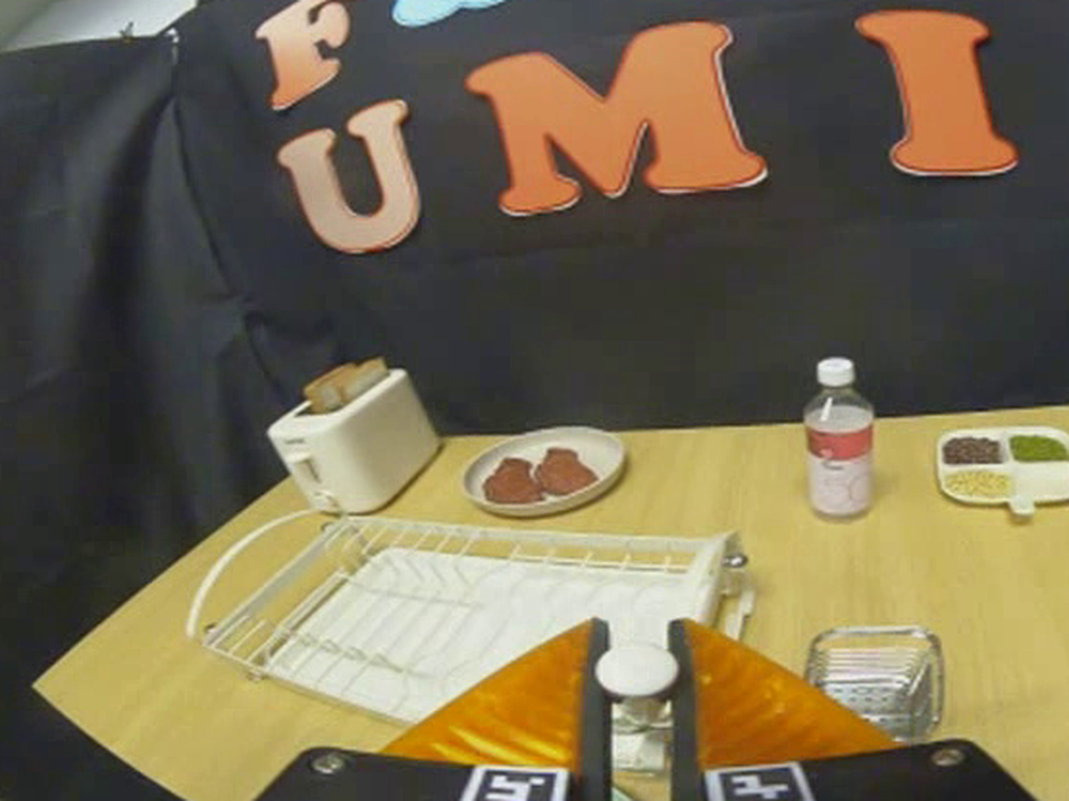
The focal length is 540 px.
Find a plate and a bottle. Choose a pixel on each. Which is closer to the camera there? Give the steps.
Plate: pixel (598, 447), depth ~ 68.9 cm
Bottle: pixel (838, 409), depth ~ 42.6 cm
Compare the depths: 42.6 < 68.9
Answer: bottle
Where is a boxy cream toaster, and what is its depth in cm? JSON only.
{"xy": [359, 447], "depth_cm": 61.3}
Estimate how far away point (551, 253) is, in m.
0.705
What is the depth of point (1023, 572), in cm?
35.5
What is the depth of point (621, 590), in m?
0.465
